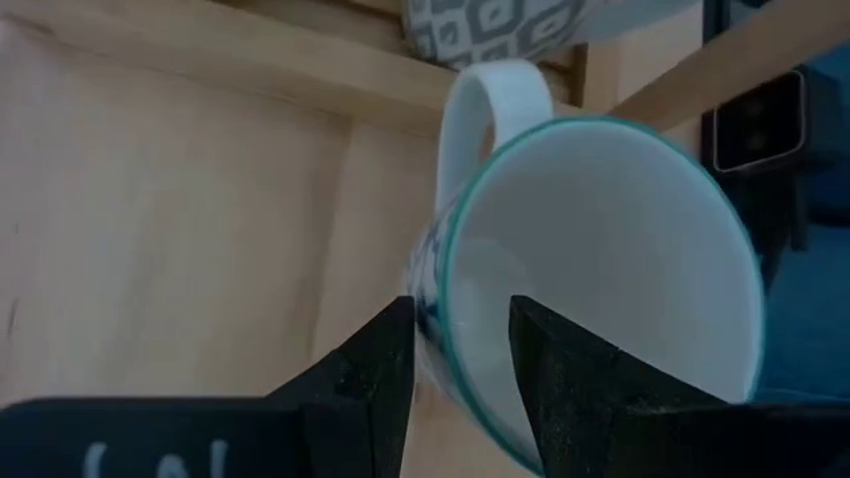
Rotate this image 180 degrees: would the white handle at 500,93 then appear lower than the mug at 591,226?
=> Yes.
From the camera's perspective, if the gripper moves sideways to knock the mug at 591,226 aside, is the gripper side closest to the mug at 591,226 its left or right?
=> Right.
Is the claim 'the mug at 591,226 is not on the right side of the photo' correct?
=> No.
